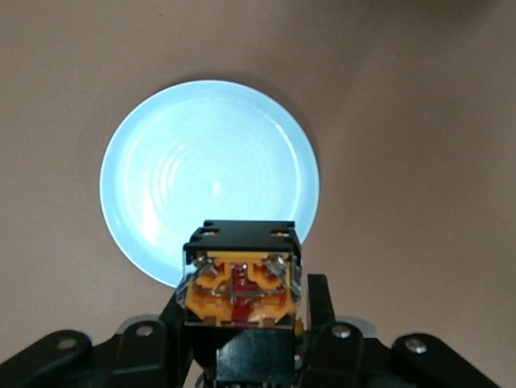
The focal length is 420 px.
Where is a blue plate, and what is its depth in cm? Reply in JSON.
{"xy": [209, 149], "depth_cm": 36.9}
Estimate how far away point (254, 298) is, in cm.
12.2
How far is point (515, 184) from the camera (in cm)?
41.3
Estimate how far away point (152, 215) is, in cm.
36.9
